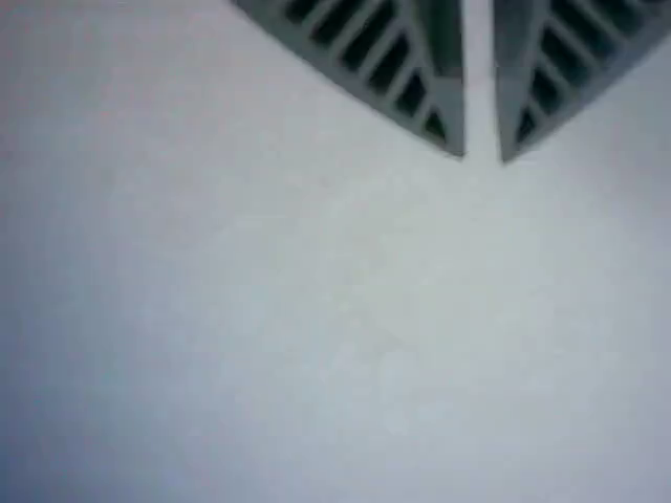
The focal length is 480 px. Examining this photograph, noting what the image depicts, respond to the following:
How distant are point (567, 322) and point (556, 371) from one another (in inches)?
0.82

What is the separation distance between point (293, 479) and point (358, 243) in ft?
0.279

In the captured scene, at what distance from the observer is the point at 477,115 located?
8.57 inches

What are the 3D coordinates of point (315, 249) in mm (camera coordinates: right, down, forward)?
(-3, 2, 181)

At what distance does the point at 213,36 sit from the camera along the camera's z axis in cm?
21.2

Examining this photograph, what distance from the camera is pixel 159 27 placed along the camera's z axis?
0.209 meters

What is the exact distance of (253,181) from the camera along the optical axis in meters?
0.188

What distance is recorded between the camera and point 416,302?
18.0 cm

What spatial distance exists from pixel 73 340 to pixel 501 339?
0.492 ft

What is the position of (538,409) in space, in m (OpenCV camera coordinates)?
(0.077, 0.059, 0.172)

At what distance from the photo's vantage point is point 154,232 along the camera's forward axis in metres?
0.174

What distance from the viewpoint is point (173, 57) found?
20.4 cm

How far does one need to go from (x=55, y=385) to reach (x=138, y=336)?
28 mm

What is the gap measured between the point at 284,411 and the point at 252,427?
0.038 feet

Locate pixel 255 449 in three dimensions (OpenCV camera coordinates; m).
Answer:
(-0.022, 0.065, 0.153)

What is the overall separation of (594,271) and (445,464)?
0.101 m

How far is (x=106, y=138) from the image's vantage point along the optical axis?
185mm

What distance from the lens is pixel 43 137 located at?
181 millimetres
